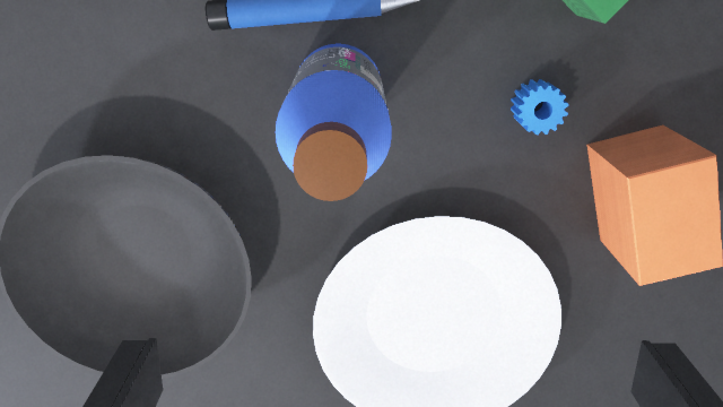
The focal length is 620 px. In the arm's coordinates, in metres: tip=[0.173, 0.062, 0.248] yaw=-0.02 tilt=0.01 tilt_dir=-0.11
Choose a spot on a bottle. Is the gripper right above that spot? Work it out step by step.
Bottle: pixel (334, 122)
Going straight down, the gripper lands at: (375, 153)
Gap right in the image ≈ -0.018 m
Gap up in the image ≈ 0.020 m
Image right, in the arm's axes = (cos(yaw), sin(yaw)) = (cos(-0.02), sin(-0.02)) = (1.000, -0.020)
Image up, in the arm's axes = (-sin(yaw), cos(yaw)) = (0.020, 1.000)
Move = gap right * image right + gap up * image up = -0.018 * (1.000, -0.020) + 0.020 * (0.020, 1.000) = (-0.018, 0.020) m
Goal = tip + move = (0.173, 0.062) + (-0.018, 0.020) = (0.155, 0.082) m
Distance to move = sqrt((-0.018)^2 + 0.020^2) = 0.027 m
Lined up (within 0.02 m)? 0.027 >= 0.02, so no
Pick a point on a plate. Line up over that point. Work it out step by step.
Plate: pixel (437, 317)
Going straight down, the gripper lands at: (375, 153)
Gap right in the image ≈ 0.052 m
Gap up in the image ≈ -0.161 m
Image right, in the arm's axes = (cos(yaw), sin(yaw)) = (cos(-0.02), sin(-0.02)) = (1.000, -0.020)
Image up, in the arm's axes = (-sin(yaw), cos(yaw)) = (0.020, 1.000)
Move = gap right * image right + gap up * image up = 0.052 * (1.000, -0.020) + (-0.161) * (0.020, 1.000) = (0.049, -0.162) m
Goal = tip + move = (0.173, 0.062) + (0.049, -0.162) = (0.222, -0.100) m
Distance to move = sqrt(0.049^2 + (-0.162)^2) = 0.169 m
Lined up to begin with (within 0.02 m)? 0.169 >= 0.02, so no
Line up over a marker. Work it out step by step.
Marker: pixel (290, 11)
Going straight down, the gripper lands at: (375, 153)
Gap right in the image ≈ -0.046 m
Gap up in the image ≈ 0.052 m
Image right, in the arm's axes = (cos(yaw), sin(yaw)) = (cos(-0.02), sin(-0.02)) = (1.000, -0.020)
Image up, in the arm's axes = (-sin(yaw), cos(yaw)) = (0.020, 1.000)
Move = gap right * image right + gap up * image up = -0.046 * (1.000, -0.020) + 0.052 * (0.020, 1.000) = (-0.045, 0.053) m
Goal = tip + move = (0.173, 0.062) + (-0.045, 0.053) = (0.128, 0.115) m
Distance to move = sqrt((-0.045)^2 + 0.053^2) = 0.070 m
Lined up to begin with (within 0.02 m)? 0.070 >= 0.02, so no
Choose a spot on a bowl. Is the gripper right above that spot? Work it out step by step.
Bowl: pixel (123, 263)
Going straight down, the gripper lands at: (375, 153)
Gap right in the image ≈ -0.170 m
Gap up in the image ≈ -0.118 m
Image right, in the arm's axes = (cos(yaw), sin(yaw)) = (cos(-0.02), sin(-0.02)) = (1.000, -0.020)
Image up, in the arm's axes = (-sin(yaw), cos(yaw)) = (0.020, 1.000)
Move = gap right * image right + gap up * image up = -0.170 * (1.000, -0.020) + (-0.118) * (0.020, 1.000) = (-0.172, -0.115) m
Goal = tip + move = (0.173, 0.062) + (-0.172, -0.115) = (0.001, -0.053) m
Distance to move = sqrt((-0.172)^2 + (-0.115)^2) = 0.207 m
Lined up (within 0.02 m)? 0.207 >= 0.02, so no
